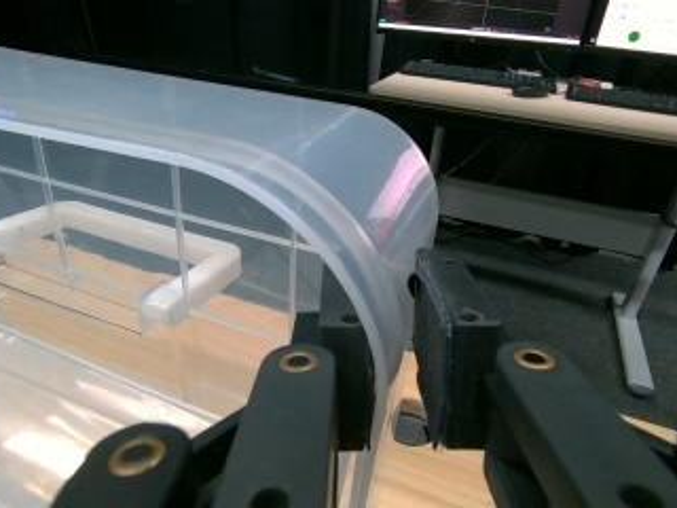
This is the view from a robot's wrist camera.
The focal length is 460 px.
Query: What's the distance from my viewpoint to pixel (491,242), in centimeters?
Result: 204.5 cm
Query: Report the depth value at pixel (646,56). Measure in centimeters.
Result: 125.6 cm
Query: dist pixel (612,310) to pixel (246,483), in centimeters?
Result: 190.6 cm
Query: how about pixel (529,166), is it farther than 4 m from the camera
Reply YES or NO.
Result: NO
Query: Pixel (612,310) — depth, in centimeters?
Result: 164.9 cm
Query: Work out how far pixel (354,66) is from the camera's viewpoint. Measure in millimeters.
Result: 1921 mm
